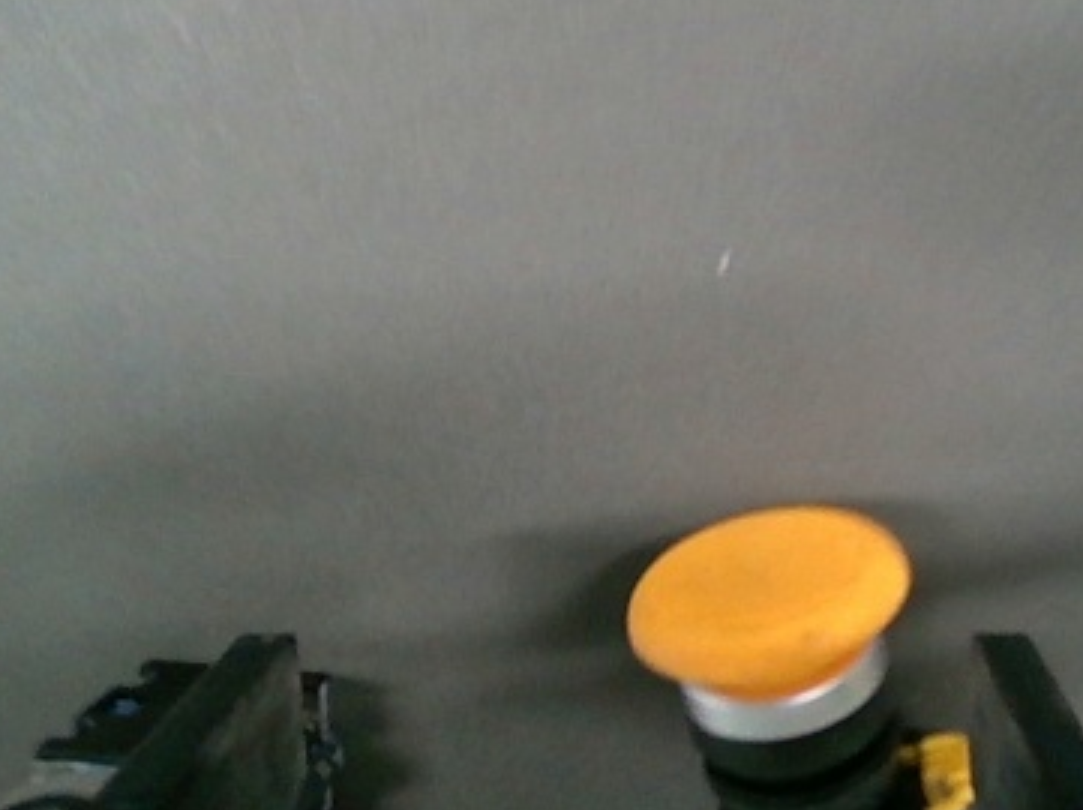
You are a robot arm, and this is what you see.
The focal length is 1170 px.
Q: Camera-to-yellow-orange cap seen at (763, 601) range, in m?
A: 0.164 m.
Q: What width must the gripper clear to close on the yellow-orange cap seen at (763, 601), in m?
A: 0.040 m.
